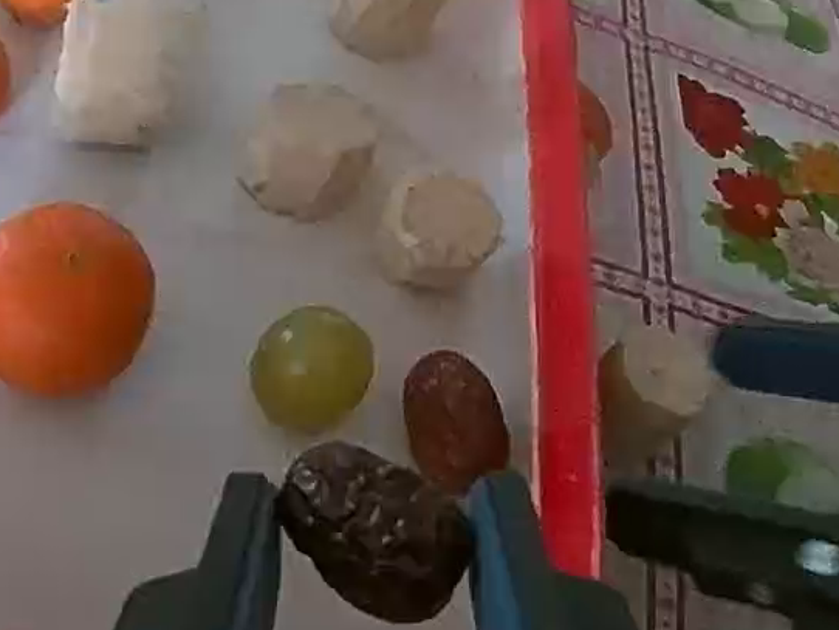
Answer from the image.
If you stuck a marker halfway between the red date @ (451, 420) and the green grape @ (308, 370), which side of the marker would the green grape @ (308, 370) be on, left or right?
left

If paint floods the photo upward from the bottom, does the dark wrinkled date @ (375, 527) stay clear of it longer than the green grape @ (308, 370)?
no

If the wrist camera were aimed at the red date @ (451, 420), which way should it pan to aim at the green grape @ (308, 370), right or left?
left

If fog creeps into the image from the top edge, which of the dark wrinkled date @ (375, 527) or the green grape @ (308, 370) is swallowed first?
the green grape

